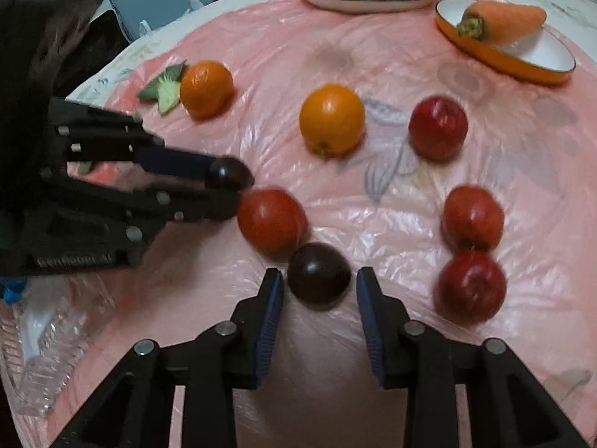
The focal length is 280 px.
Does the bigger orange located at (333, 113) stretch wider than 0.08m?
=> No
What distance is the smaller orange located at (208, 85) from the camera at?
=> 17.6cm from the camera.
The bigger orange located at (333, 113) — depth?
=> 14.3cm.
